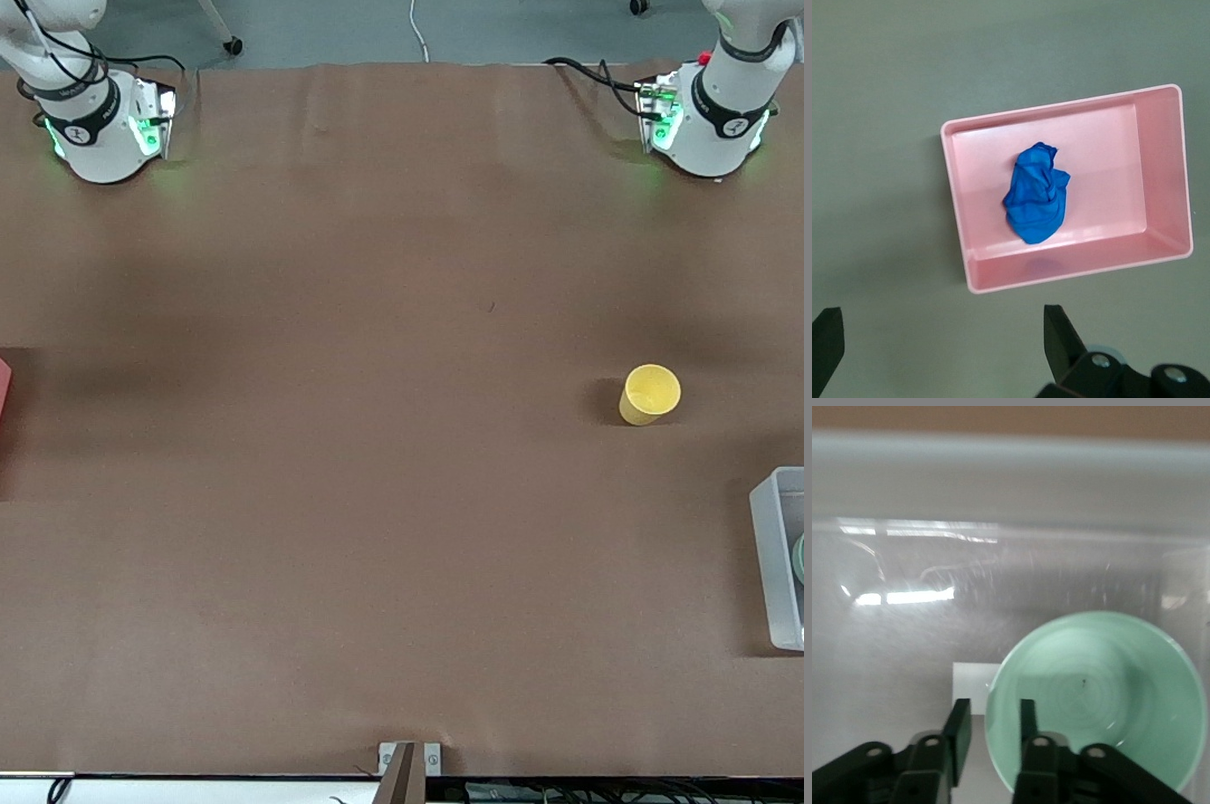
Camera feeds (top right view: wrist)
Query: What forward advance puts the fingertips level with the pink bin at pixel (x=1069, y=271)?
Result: about 12.5 inches
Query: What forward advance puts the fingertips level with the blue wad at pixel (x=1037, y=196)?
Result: about 14.5 inches
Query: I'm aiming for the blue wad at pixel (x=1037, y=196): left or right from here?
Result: right
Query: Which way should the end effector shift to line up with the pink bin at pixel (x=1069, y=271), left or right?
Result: right
